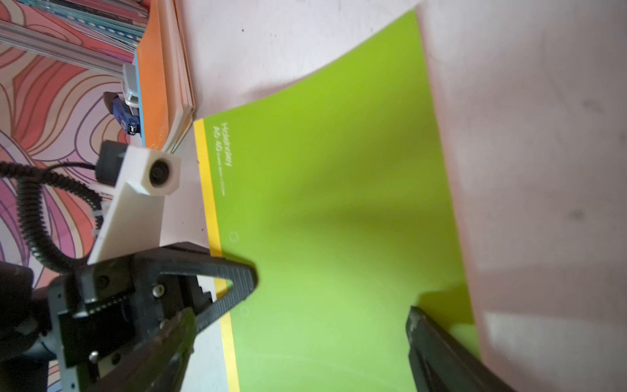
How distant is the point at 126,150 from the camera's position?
16.5 centimetres

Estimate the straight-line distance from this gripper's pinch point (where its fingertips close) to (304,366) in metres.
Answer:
0.060

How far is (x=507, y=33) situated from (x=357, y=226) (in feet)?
0.297

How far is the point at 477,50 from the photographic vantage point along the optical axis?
0.083m

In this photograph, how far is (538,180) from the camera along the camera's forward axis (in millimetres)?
73

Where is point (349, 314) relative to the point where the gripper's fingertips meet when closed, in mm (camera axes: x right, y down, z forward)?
(24, 10, 25)

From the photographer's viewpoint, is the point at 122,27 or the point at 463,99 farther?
the point at 122,27

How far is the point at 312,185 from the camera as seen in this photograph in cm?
13.4

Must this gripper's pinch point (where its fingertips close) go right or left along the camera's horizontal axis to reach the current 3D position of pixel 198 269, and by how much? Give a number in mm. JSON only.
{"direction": "left", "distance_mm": 71}

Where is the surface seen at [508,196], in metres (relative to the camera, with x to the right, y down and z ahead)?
(0.074, 0.000, 0.079)

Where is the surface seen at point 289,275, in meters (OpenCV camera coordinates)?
(-0.009, 0.048, 0.140)

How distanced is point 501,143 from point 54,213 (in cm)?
83.4

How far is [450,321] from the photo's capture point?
9.2 centimetres

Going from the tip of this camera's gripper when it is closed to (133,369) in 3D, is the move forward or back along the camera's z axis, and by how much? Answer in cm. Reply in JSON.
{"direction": "back", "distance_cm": 3.2}

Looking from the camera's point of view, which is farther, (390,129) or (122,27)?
(122,27)

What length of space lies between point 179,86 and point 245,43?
13.1 centimetres

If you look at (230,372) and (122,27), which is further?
(122,27)

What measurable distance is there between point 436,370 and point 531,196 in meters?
0.065

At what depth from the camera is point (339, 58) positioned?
124 millimetres

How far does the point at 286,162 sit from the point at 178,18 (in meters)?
0.320

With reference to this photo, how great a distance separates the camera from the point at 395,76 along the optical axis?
0.103 metres

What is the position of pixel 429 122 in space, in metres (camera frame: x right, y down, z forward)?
(0.054, -0.030, 0.095)

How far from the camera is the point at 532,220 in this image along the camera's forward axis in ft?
0.245

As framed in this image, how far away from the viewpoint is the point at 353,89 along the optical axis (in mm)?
118

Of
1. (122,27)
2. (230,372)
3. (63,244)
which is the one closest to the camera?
(230,372)

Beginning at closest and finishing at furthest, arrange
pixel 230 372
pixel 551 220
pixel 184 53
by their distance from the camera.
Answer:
pixel 551 220 → pixel 230 372 → pixel 184 53

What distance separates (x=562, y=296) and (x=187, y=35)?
0.409 metres
